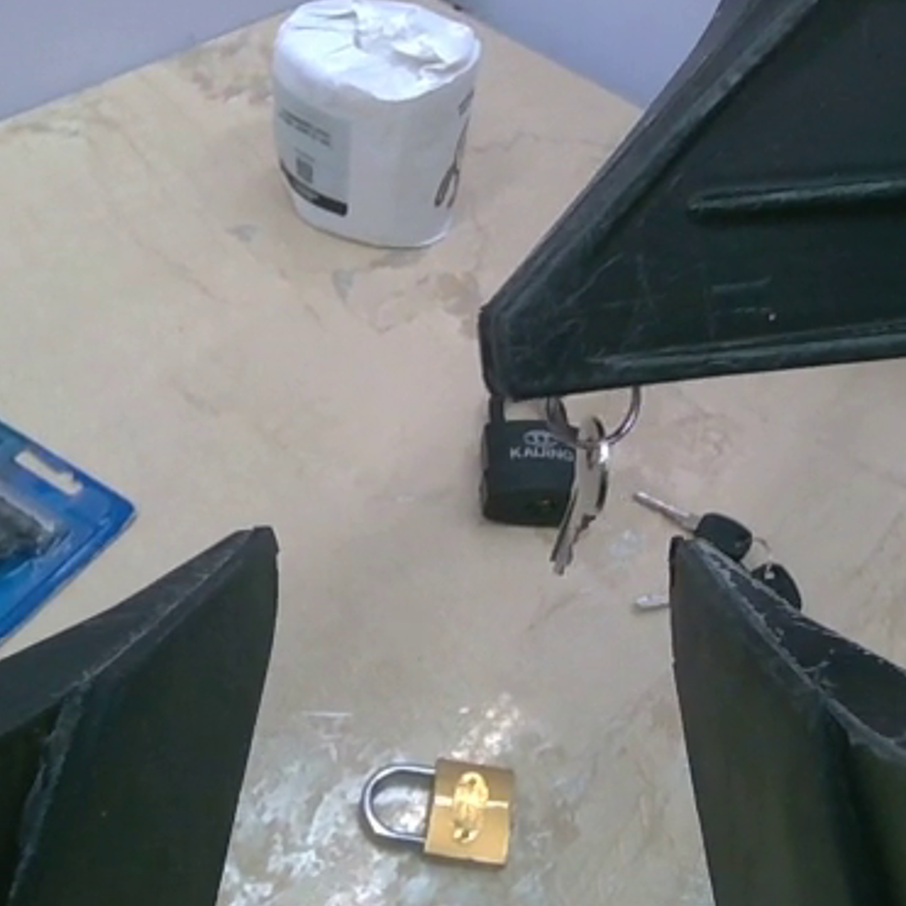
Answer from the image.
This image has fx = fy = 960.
If I tell someone standing where the camera is to look left of the brass padlock near (472, 794) to find the key near (738, 536), is that correct advice?
no
From the camera's viewpoint, should the brass padlock near (472, 794) be moved right or left to close the sideways gap to the key near (738, 536)?
right
Rejecting the object shown higher in the frame, which of the key near (738, 536) or the brass padlock near (472, 794) would be chosen?
the brass padlock
